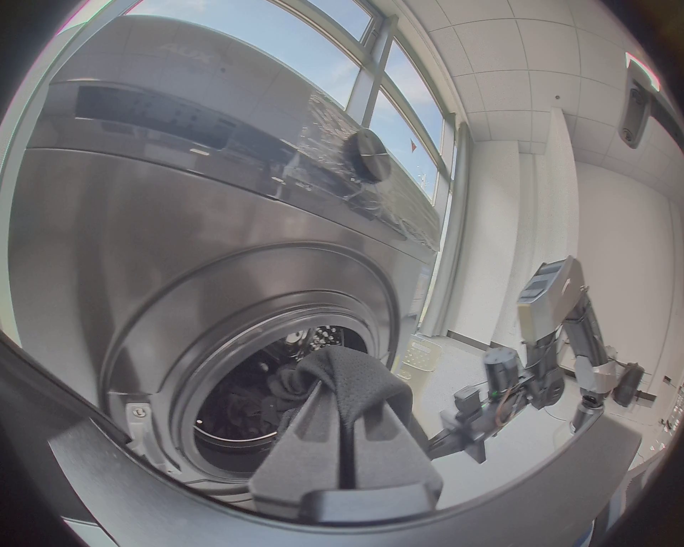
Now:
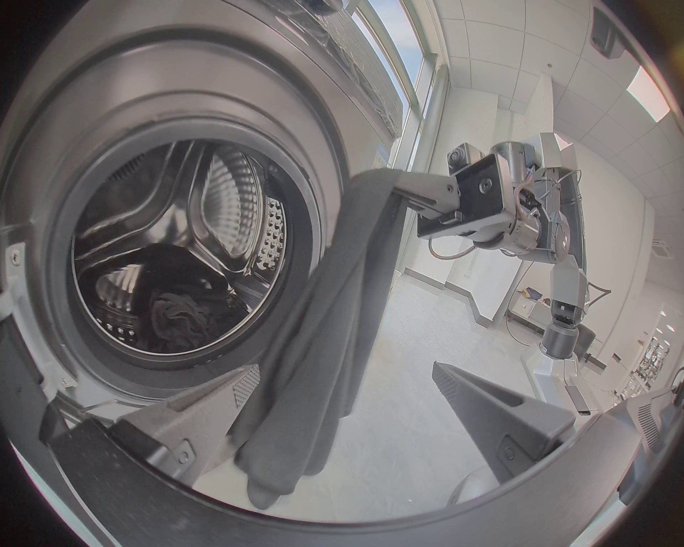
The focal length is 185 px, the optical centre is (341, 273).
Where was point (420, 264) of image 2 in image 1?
[463, 325]
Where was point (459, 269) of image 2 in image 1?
[504, 327]
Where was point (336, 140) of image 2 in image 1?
[388, 288]
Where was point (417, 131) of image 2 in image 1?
[447, 193]
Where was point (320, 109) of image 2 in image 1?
[376, 272]
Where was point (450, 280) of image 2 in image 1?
[495, 339]
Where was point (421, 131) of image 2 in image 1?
[451, 193]
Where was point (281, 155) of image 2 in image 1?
[348, 319]
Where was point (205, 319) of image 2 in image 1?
[272, 412]
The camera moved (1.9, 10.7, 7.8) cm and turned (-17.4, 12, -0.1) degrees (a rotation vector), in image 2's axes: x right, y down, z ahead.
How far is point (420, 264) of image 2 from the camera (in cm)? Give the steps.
In image 1: (463, 325)
Lens distortion: too large to triangulate
Depth: about 234.7 cm
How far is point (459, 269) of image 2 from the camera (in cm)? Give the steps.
In image 1: (504, 327)
Lens distortion: too large to triangulate
Depth: about 229.4 cm
